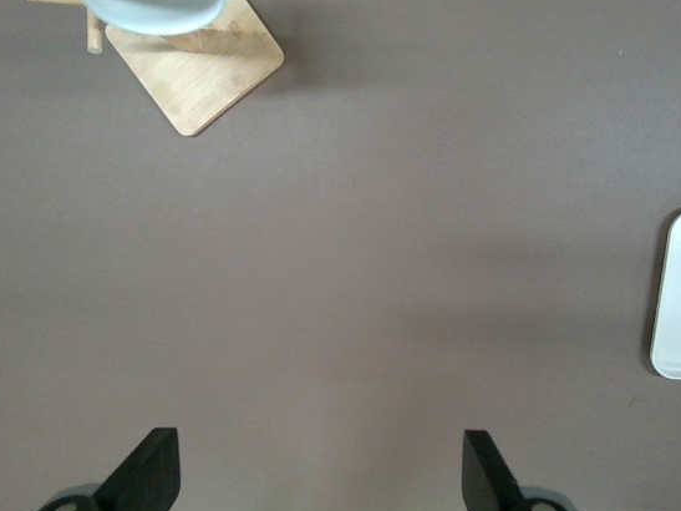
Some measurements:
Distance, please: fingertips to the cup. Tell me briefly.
approx 32.1 cm
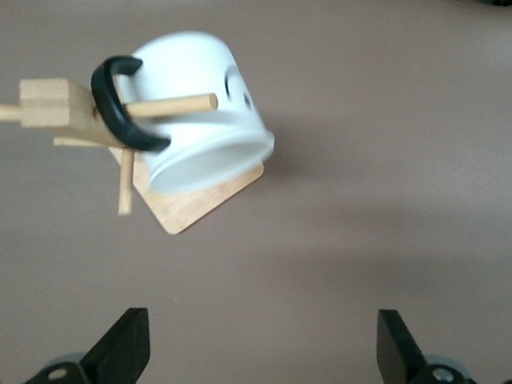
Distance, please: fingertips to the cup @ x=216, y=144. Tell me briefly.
approx 12.0 cm
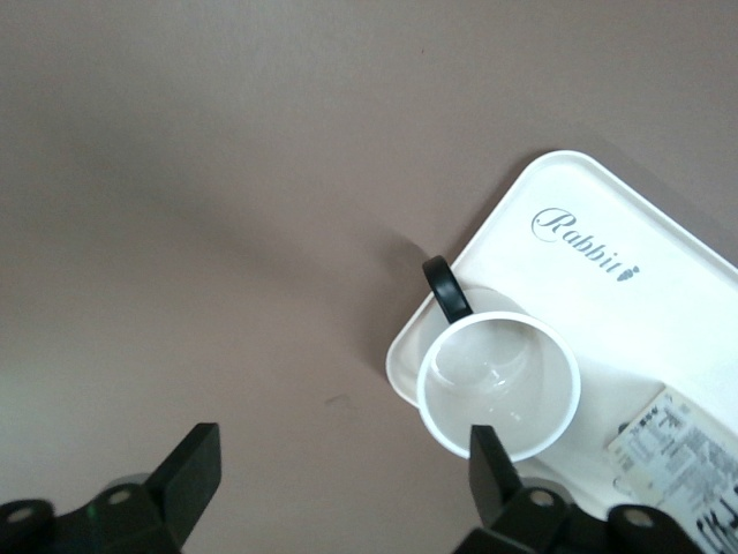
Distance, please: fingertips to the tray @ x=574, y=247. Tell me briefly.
approx 23.9 cm
